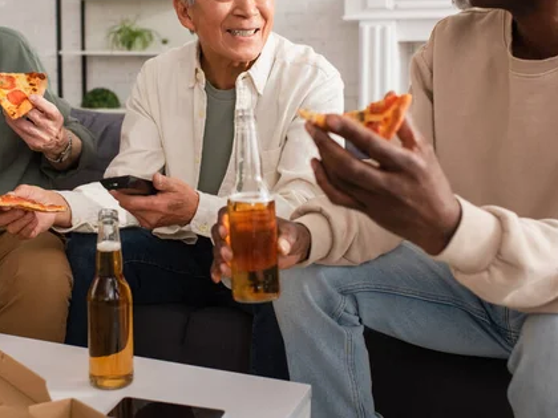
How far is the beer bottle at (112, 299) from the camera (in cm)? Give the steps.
Edges: (110, 209), (110, 389)
Real size ≈ 29.0 cm
Size in the image = 389 − 209 = 180 px
Focal length ≈ 820 px
Depth = focal length × real size / size in the image = 820 × 29.0 / 180 = 132.1 cm
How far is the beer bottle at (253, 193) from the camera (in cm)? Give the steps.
Edges: (244, 86), (260, 302)
Real size ≈ 34.7 cm
Size in the image = √((260 − 244)² + (302 − 86)²) = 217 px
Depth = focal length × real size / size in the image = 820 × 34.7 / 217 = 131.1 cm
